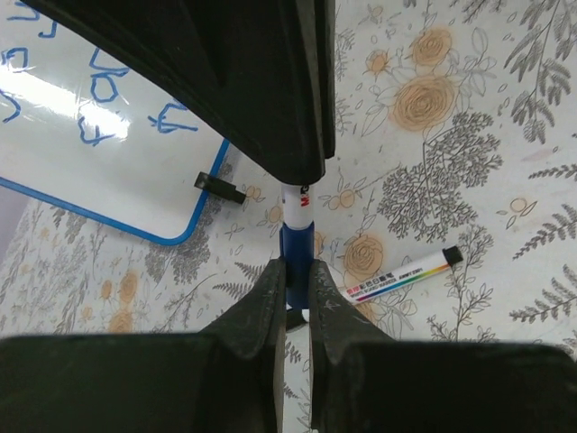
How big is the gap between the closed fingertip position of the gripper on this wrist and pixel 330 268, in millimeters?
103

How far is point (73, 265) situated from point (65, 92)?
235 millimetres

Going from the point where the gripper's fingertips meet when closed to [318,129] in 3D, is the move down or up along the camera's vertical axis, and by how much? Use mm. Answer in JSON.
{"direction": "up", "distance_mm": 43}

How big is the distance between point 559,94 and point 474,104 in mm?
42

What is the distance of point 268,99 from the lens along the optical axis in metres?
0.092

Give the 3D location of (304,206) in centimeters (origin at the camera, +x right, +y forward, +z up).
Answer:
(0.5, 12.2, 0.3)

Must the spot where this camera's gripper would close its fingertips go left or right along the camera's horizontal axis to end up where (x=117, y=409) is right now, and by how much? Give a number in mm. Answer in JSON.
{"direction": "left", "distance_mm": 17}

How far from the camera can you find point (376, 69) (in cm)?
27.6

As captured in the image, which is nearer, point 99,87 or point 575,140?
point 575,140

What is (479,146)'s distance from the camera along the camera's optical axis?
21.4cm

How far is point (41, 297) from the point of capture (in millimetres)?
485

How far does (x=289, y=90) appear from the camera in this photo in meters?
0.089

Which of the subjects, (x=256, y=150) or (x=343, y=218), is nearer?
(x=256, y=150)

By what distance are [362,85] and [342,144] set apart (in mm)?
47

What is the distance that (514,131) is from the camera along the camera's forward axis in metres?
0.205

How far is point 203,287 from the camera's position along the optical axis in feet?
1.032

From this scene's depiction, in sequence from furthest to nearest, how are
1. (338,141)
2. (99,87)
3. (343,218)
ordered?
1. (99,87)
2. (338,141)
3. (343,218)

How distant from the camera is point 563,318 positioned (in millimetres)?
168

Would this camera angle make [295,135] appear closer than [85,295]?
Yes

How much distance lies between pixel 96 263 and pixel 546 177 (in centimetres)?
42.1

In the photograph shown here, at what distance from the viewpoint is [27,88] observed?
0.296 metres

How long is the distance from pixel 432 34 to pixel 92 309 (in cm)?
40.1

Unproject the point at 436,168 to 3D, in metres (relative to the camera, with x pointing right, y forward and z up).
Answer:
(0.088, 0.226, 0.028)

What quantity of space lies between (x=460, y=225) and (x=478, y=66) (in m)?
0.100

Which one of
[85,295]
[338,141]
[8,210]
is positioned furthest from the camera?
[8,210]

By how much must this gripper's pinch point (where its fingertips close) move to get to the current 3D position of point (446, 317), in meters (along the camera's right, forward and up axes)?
(0.079, 0.048, -0.032)

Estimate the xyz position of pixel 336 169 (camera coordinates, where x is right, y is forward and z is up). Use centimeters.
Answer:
(3.4, 27.0, 3.3)
